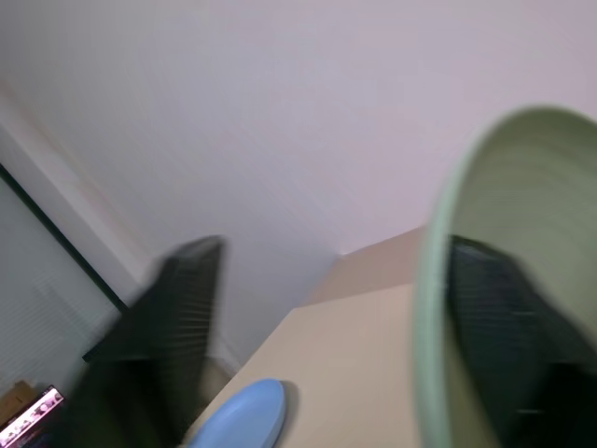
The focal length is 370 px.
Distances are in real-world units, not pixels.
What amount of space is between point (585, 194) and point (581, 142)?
0.065 feet

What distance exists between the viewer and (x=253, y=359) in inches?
29.73

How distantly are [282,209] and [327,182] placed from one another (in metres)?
0.160

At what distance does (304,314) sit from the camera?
0.762 m

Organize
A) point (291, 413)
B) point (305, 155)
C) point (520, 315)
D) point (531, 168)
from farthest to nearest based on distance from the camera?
point (305, 155)
point (291, 413)
point (531, 168)
point (520, 315)

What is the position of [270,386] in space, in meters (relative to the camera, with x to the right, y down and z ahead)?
(-0.033, 0.239, 0.538)

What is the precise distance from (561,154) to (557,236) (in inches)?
1.16

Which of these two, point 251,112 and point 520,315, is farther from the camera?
point 251,112

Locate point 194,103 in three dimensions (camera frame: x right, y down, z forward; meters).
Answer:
(-0.234, -0.286, 0.867)

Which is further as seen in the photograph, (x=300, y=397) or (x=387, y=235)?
(x=387, y=235)

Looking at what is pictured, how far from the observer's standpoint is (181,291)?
72 mm

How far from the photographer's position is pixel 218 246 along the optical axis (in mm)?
99

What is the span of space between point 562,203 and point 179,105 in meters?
0.894

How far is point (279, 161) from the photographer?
0.834 m

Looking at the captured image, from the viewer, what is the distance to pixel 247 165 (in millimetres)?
888

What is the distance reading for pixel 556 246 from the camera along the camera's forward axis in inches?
5.22

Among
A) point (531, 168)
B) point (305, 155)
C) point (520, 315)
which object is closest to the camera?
point (520, 315)

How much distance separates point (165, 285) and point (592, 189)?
0.488ft

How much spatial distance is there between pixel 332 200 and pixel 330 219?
54 millimetres

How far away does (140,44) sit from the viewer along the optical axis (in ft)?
2.803

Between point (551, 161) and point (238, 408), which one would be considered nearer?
point (551, 161)

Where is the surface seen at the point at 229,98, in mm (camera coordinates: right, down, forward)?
(-141, -279, 813)

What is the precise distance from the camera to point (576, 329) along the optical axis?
63 mm
